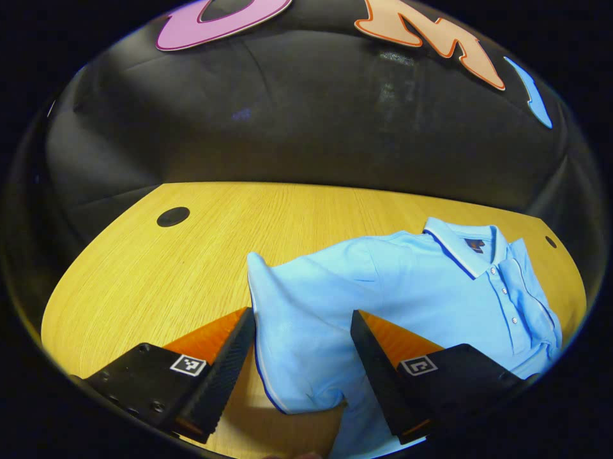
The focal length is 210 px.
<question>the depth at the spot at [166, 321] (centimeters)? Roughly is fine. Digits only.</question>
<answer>12</answer>
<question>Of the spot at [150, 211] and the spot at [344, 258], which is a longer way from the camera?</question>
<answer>spot at [150, 211]</answer>
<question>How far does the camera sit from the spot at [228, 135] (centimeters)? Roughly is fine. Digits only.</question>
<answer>27</answer>
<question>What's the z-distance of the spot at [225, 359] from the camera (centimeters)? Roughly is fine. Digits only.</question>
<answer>8</answer>
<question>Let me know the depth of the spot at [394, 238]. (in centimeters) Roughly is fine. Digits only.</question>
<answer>21</answer>
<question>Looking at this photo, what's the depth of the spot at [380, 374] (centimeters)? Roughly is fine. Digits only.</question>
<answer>7</answer>
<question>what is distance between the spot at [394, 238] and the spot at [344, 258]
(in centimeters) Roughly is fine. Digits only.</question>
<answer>7</answer>
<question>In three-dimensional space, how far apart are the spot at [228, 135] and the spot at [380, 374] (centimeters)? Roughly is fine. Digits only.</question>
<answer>36</answer>
